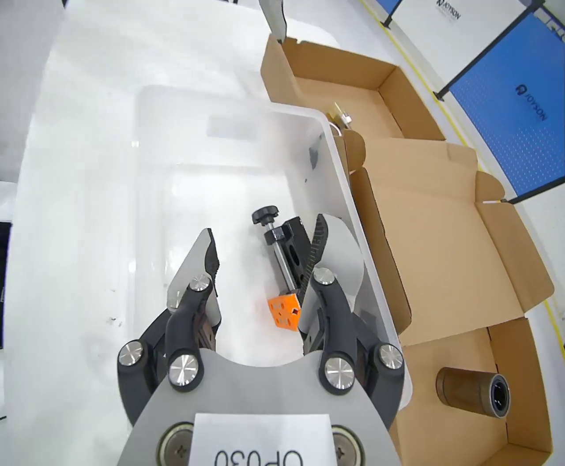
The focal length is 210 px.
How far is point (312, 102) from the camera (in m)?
0.410
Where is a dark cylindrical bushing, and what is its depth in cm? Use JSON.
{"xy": [472, 390], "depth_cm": 23.5}
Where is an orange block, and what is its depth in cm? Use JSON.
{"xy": [284, 312], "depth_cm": 21.3}
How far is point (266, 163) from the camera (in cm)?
31.0
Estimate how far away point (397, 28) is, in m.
2.363
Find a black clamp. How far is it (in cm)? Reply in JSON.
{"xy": [293, 247], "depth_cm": 23.6}
